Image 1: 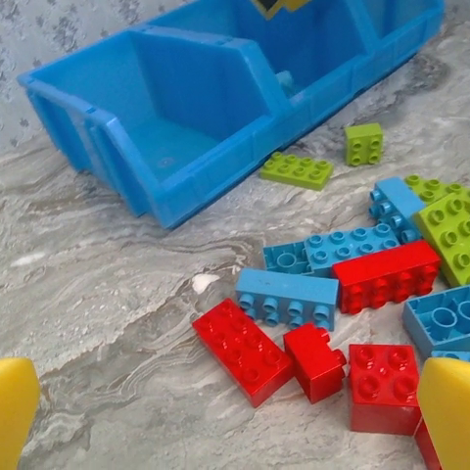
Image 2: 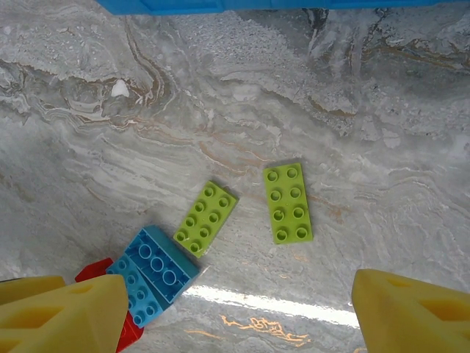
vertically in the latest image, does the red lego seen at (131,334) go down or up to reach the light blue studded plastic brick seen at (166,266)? Up.
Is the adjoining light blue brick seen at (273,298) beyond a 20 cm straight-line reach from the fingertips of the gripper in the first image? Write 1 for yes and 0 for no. 0
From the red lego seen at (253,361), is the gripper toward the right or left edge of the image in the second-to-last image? Left.
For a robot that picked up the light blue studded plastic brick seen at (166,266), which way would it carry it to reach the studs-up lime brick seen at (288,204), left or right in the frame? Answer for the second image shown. Right.
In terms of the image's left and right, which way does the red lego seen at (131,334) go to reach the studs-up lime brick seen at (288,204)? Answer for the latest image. Right.
